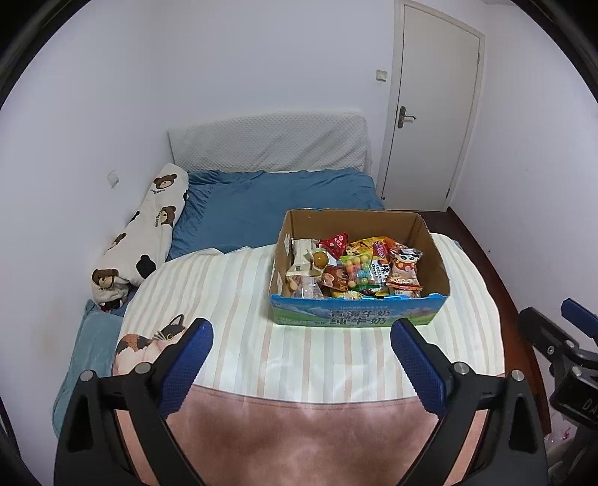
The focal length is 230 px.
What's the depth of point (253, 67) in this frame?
1146 millimeters

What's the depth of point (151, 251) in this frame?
947 millimeters

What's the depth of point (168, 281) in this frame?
504 millimeters

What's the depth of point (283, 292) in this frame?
482 millimeters

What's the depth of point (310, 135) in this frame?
1474 millimeters

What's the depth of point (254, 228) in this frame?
1179 millimeters

